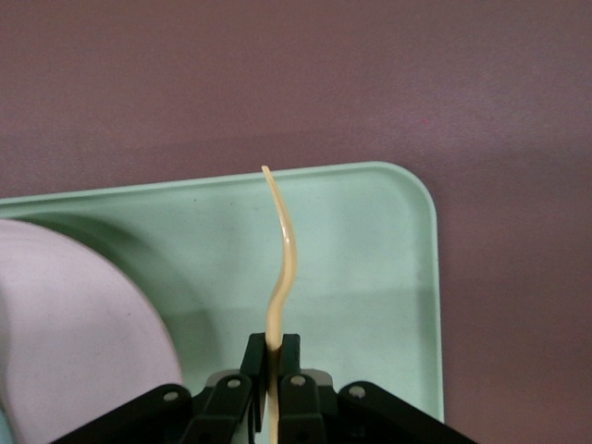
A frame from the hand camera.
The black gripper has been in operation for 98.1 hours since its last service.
### Let me know the depth of pixel x=487, y=264. Give it in m.
about 0.206 meters

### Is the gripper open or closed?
Closed around an object

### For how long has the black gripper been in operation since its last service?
The black gripper has been in operation for 98.1 hours since its last service.

### Camera distance of the tray located at x=370, y=268? Give it in m.
about 0.205 meters

### Estimate how far from the lens pixel x=257, y=166 is. Give it in m.
about 0.199 meters

### I need to know which is nearer the camera, the spot located at x=289, y=263 or pixel x=430, y=236.
the spot located at x=289, y=263

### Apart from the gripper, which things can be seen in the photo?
A pale green tray, a pinkish plate and a slender, curved, pale yellow object are in view on a brownish surface.

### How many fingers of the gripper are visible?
Two fingers

